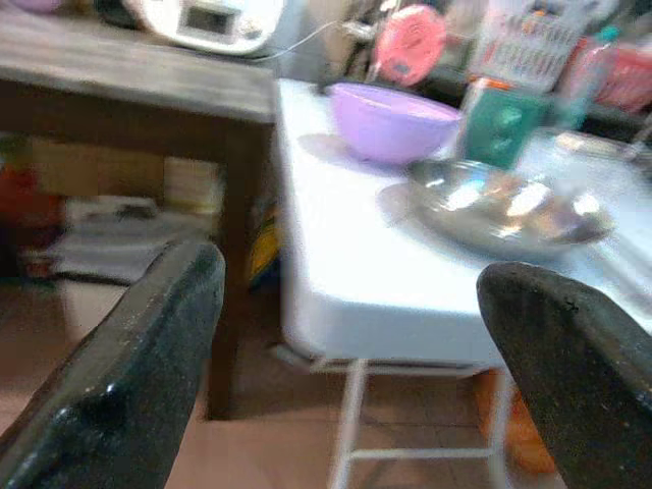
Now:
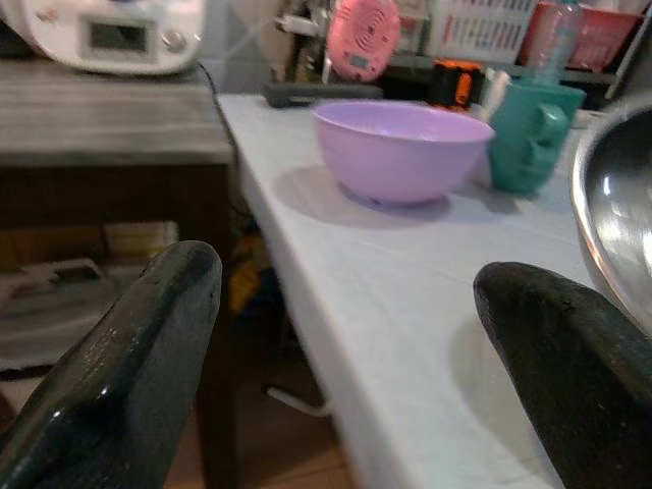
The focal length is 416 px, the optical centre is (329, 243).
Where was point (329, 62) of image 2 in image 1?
[379, 65]
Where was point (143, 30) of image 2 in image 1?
[229, 16]
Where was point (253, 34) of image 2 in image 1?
[318, 32]
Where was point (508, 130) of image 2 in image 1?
[480, 123]
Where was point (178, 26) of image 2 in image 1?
[258, 18]
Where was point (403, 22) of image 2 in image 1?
[449, 40]
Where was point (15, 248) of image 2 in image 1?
[94, 181]
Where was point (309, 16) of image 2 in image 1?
[369, 23]
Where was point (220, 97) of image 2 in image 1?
[281, 80]
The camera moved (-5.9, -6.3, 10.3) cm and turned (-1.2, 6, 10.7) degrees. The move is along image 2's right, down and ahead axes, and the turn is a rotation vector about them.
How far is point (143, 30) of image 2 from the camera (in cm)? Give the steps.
Same point in image 1: (229, 16)
Lens distortion: small
With the camera's turn undone = (229, 16) rotated by (1.2, -6, -10.7) degrees = (136, 24)
Parallax in x = 136 − 143 = -7 px, too small to triangulate
Depth ≈ 66.6 cm
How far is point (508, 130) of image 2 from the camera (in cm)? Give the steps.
Same point in image 1: (480, 123)
Lens distortion: small
With the camera's turn undone = (480, 123) rotated by (1.2, -6, -10.7) degrees = (409, 96)
Parallax in x = 409 − 508 = -99 px
Pixels from centre = 409 − 329 = 80 px
Depth = (focal length × move right − pixels from centre × move ahead) / parallax = (416 × (-5.9) − 80 × 10.3) / (-99) = (-2454.4 − 824) / (-99) = -3278.4 / (-99) = 33.1 cm
